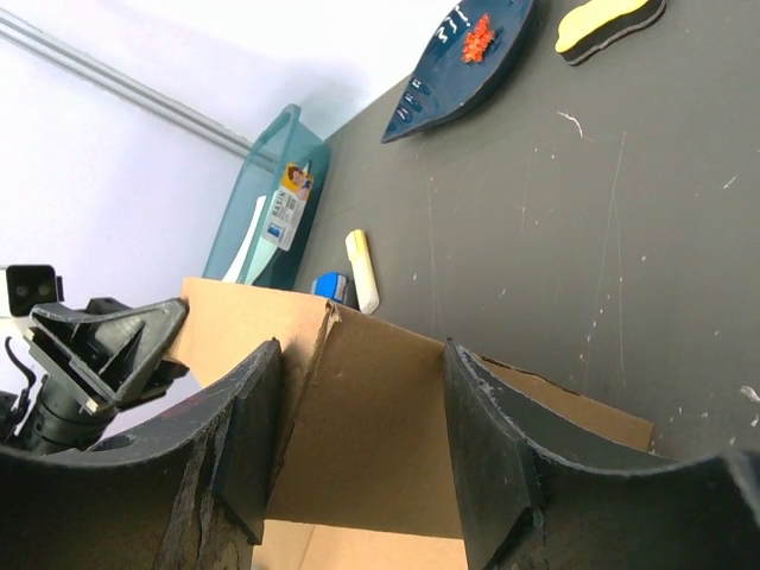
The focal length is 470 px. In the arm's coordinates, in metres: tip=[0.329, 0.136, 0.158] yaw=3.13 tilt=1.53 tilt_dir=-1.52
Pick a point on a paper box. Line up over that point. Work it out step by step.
Paper box: pixel (362, 466)
Where the gripper would land: (368, 352)
Error right in the image ≈ -0.005 m
Error up in the image ≈ -0.034 m
Image right, in the arm's axes = (cos(yaw), sin(yaw)) = (cos(3.13), sin(3.13)) = (-1.000, 0.012)
Image up, in the arm's axes = (-sin(yaw), cos(yaw)) = (-0.012, -1.000)
Move = error right × image right + error up × image up = -0.005 × (-1.000, 0.012) + (-0.034) × (-0.012, -1.000) = (0.005, 0.034) m
New position = tip + move = (0.329, 0.136) + (0.005, 0.034) = (0.334, 0.170) m
Length of the move = √(0.005² + 0.034²) = 0.034 m
Lined up already (within 0.02 m)? 0.034 ≥ 0.02, so no
